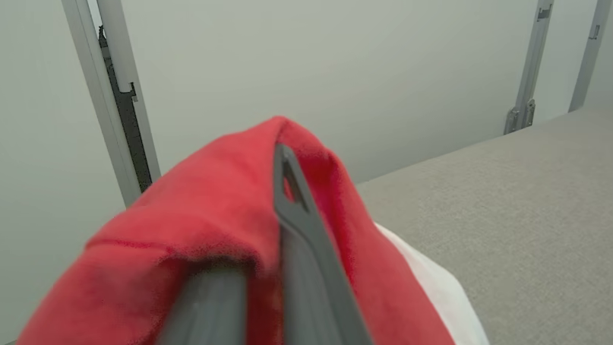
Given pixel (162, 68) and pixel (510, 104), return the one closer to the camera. Pixel (162, 68)
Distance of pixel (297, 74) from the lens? 71.6 centimeters
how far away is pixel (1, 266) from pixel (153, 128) 34.0 centimeters
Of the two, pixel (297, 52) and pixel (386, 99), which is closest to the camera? Pixel (297, 52)
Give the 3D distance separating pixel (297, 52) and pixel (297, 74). 4.4 centimeters
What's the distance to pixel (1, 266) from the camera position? 57.8 centimeters
